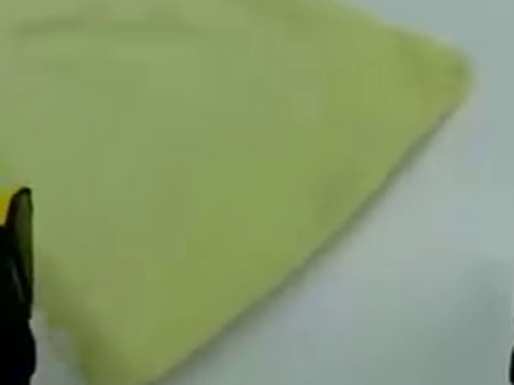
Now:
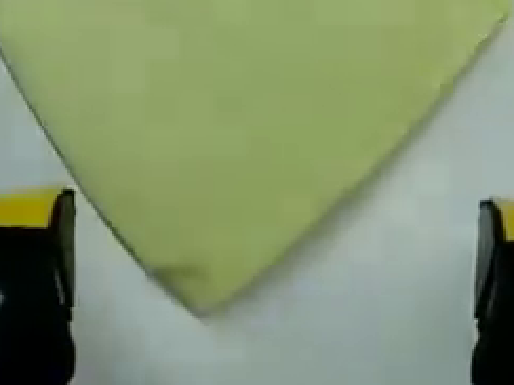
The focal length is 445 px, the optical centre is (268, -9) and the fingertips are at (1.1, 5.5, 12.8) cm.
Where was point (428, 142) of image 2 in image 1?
[369, 225]
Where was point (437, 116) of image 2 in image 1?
[381, 199]
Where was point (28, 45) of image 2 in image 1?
out of view
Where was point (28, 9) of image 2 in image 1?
out of view
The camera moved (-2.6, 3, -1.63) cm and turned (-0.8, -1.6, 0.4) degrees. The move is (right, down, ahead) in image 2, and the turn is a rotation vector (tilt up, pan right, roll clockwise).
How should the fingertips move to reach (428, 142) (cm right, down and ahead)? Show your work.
In image 1: (369, 225)
Lens distortion: too large to triangulate
Depth ≈ 15.3 cm
Right of the camera ≈ 6.0 cm
Down from the camera ≈ 5.7 cm
Offset = (right, down, depth) − fingertips = (6.0, 5.7, 15.3) − (1.1, 5.5, 12.8) = (4.9, 0.2, 2.5) cm
Would the fingertips close on that exact spot? no
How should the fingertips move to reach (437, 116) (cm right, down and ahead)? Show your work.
In image 1: (381, 199)
Lens distortion: too large to triangulate
Depth ≈ 16.2 cm
Right of the camera ≈ 6.6 cm
Down from the camera ≈ 5.0 cm
Offset = (right, down, depth) − fingertips = (6.6, 5.0, 16.2) − (1.1, 5.5, 12.8) = (5.5, -0.5, 3.4) cm
Would the fingertips close on that exact spot? no
